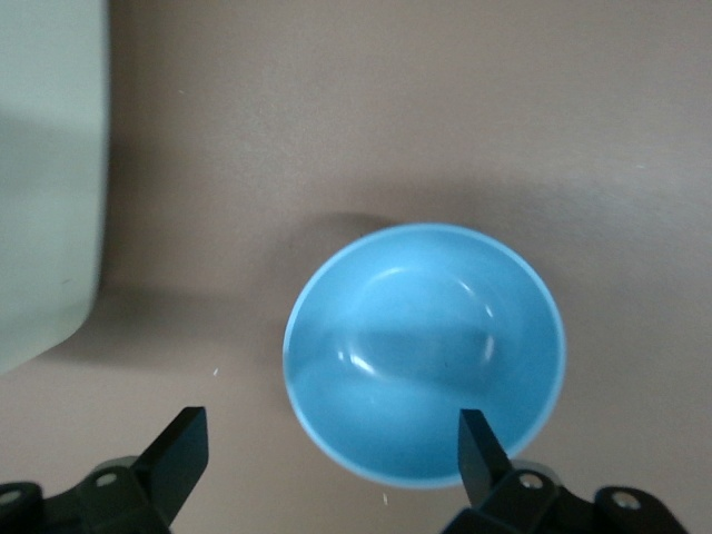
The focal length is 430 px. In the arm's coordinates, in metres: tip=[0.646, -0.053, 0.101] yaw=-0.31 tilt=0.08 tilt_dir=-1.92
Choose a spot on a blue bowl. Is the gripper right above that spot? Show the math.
Blue bowl: pixel (426, 322)
Where the gripper would land: (341, 361)
Gap right in the picture ≈ 0.049 m
Gap up in the picture ≈ 0.019 m
Picture right, in the arm's axes = (cos(yaw), sin(yaw)) = (cos(-0.31), sin(-0.31)) = (0.952, -0.305)
Picture up, in the arm's axes = (-sin(yaw), cos(yaw)) = (0.305, 0.952)
Move = gap right · picture right + gap up · picture up = 0.049 · (0.952, -0.305) + 0.019 · (0.305, 0.952) = (0.052, 0.003) m
Target = tip + move = (0.646, -0.053) + (0.052, 0.003) = (0.698, -0.050) m
Distance to move = √(0.052² + 0.003²) = 0.052 m
Lined up (within 0.02 m)? 0.052 ≥ 0.02, so no
